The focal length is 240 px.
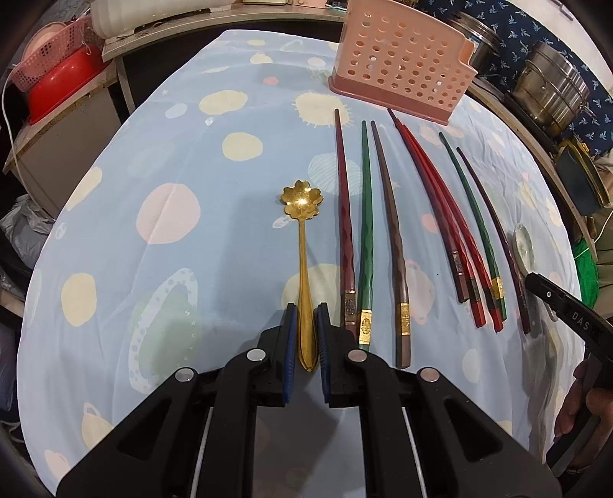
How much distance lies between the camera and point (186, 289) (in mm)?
118

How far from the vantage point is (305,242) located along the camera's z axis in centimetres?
14.7

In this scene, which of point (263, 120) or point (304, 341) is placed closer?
point (304, 341)

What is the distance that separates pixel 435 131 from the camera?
251 millimetres

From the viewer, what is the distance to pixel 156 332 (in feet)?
0.335

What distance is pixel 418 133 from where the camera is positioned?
23.8cm

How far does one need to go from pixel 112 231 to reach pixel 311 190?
5.73 inches

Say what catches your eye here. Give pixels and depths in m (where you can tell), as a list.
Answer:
- pink basket [49, 56]
- blue patterned cloth [171, 171]: 0.152 m
- pink perforated utensil holder [402, 58]: 0.195 m
- gold spoon [306, 297]: 0.130 m

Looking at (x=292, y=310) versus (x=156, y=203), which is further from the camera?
(x=156, y=203)

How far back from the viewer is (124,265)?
0.113 meters

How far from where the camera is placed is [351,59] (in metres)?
0.210

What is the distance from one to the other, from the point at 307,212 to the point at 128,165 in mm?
158

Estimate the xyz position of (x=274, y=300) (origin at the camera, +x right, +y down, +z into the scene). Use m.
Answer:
(-0.018, 0.028, 0.127)

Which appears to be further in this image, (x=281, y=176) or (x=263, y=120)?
(x=263, y=120)

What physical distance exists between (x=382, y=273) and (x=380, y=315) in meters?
0.028

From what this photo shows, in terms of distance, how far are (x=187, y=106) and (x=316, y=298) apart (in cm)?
23.1

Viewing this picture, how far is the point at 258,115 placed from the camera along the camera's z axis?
7.86 inches

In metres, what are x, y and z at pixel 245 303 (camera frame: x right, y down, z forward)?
(-0.034, 0.030, 0.122)
